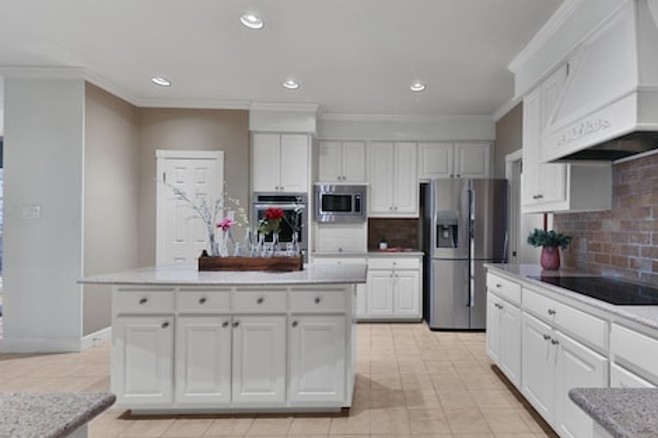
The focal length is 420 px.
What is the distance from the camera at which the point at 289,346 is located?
2.65m

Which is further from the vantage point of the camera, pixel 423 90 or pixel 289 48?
pixel 423 90

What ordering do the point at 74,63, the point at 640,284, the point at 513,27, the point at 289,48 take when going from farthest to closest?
the point at 74,63, the point at 289,48, the point at 513,27, the point at 640,284

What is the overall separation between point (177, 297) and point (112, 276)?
0.45 m

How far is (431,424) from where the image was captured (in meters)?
2.50

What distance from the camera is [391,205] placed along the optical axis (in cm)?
530

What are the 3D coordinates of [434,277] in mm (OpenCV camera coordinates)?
(1267, 699, 4813)

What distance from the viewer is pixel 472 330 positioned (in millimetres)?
4702

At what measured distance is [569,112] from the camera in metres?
2.35

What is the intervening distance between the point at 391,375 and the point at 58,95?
4.00 m

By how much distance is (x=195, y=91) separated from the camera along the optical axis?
15.4ft

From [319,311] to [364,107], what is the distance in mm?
3105

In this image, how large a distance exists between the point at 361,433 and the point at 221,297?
3.87 ft

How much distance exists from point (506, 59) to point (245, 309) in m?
2.87

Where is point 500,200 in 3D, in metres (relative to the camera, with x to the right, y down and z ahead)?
(2.00, -0.21, 4.64)

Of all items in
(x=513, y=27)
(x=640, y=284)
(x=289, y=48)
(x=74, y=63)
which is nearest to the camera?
(x=640, y=284)

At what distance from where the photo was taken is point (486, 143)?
203 inches

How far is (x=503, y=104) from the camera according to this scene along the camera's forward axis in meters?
4.62

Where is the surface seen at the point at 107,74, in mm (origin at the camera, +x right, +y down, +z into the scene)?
(-2116, -1392, 4310)

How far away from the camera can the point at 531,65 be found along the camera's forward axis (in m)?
3.11

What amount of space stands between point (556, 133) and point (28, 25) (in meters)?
3.81

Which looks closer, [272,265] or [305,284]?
[305,284]

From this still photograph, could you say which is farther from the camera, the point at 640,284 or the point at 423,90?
the point at 423,90
